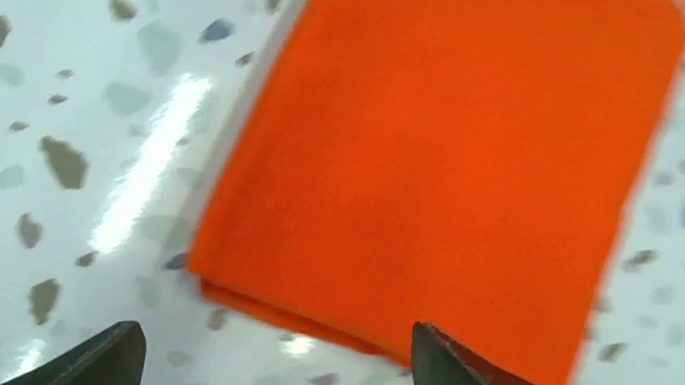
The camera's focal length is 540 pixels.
forward reach from fingertips to the orange cloth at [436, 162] (mm)	125
the orange cloth left-right offset relative to the gripper (mm; use signs: + is right)	74
